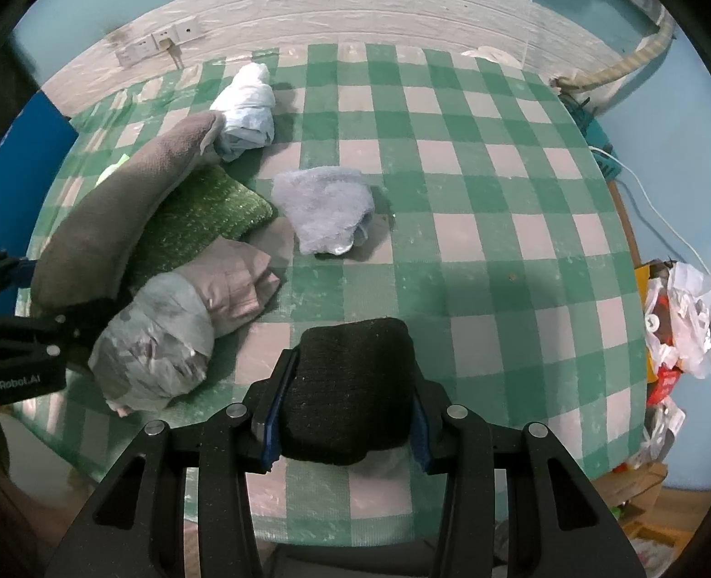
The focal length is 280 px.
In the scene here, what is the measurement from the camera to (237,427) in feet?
0.22

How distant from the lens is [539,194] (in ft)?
0.58

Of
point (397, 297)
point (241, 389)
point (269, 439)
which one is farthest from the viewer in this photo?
point (397, 297)

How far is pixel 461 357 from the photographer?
14.6 centimetres

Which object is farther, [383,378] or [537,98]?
[537,98]

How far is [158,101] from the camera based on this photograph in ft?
0.65

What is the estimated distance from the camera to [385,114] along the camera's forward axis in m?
0.20

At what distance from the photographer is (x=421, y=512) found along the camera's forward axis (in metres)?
0.11

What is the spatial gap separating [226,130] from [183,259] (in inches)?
3.49

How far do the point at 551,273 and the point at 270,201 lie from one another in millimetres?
199

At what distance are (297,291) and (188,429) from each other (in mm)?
103

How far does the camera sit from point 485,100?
0.20 metres

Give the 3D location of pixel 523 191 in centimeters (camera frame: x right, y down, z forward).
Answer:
(12.9, -7.4, 17.8)

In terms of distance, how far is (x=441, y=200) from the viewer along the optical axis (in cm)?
17.9

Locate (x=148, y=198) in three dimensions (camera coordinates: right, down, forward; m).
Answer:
(-0.110, -0.049, 0.115)

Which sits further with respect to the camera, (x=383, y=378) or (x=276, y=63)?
(x=276, y=63)

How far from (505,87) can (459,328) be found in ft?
0.83

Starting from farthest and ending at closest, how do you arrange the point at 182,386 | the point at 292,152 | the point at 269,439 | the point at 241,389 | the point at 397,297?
1. the point at 292,152
2. the point at 397,297
3. the point at 241,389
4. the point at 182,386
5. the point at 269,439

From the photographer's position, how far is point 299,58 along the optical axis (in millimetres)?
205

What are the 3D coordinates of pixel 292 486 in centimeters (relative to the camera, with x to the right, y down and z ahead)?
(-3.0, 9.6, 10.9)

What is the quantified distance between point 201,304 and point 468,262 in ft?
0.50

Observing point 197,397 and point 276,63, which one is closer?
point 197,397

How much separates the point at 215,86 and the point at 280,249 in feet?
0.67
